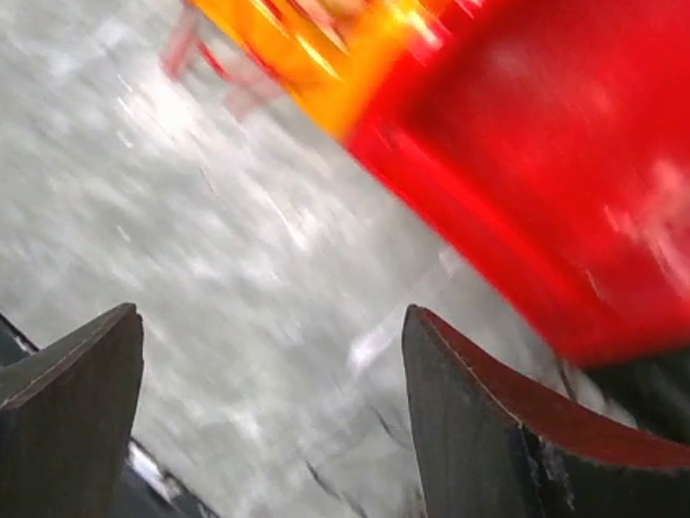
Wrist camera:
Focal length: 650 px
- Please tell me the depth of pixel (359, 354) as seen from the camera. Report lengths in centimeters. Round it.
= 29
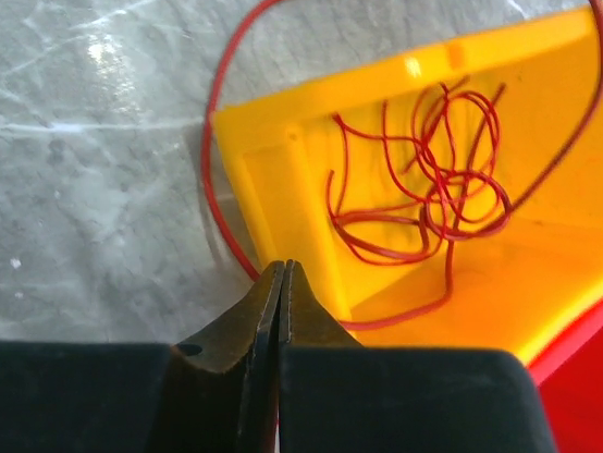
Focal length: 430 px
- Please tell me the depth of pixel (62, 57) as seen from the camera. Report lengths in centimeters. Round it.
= 14
